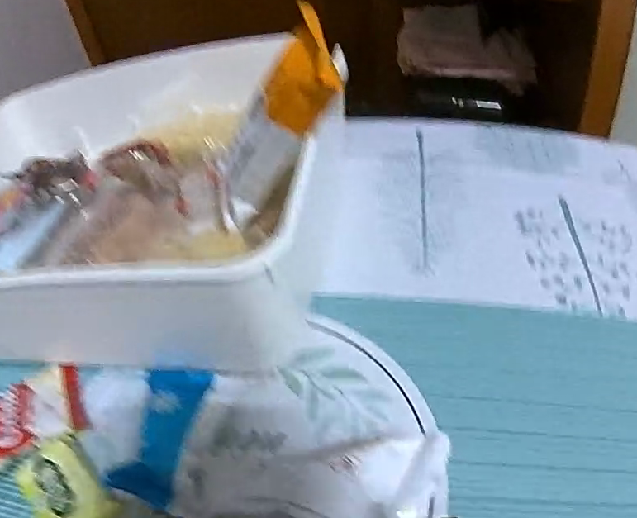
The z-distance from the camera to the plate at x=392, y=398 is 231 millimeters.
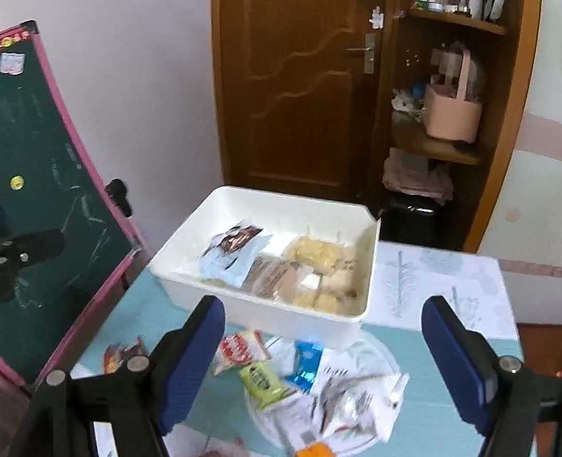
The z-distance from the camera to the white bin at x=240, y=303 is 401 millimeters.
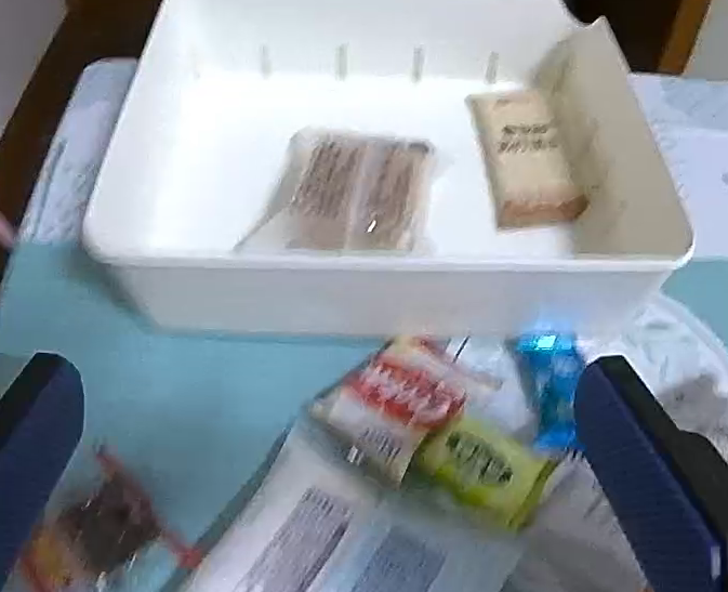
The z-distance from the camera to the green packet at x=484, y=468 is 325 millimeters.
